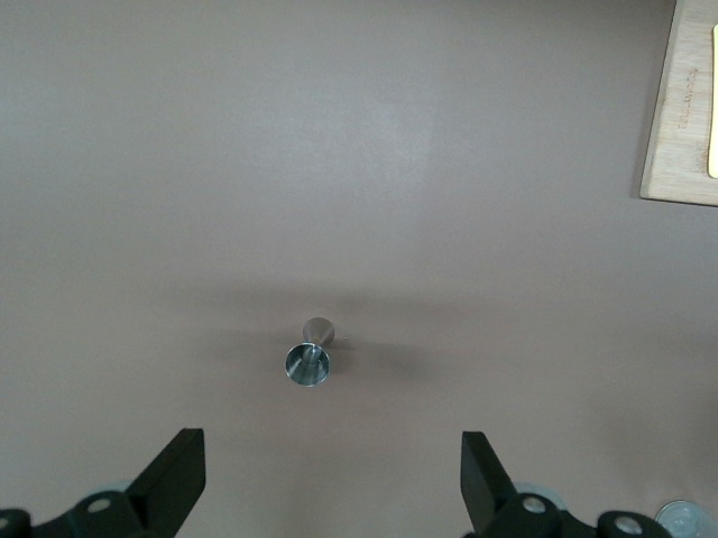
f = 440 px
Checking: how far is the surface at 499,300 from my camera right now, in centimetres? 56 cm
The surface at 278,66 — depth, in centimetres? 52 cm
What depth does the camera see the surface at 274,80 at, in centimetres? 52 cm
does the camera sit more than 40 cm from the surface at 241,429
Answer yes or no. yes
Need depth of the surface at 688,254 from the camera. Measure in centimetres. 56 cm
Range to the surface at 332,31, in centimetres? 51 cm
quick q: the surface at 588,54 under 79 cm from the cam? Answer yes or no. yes
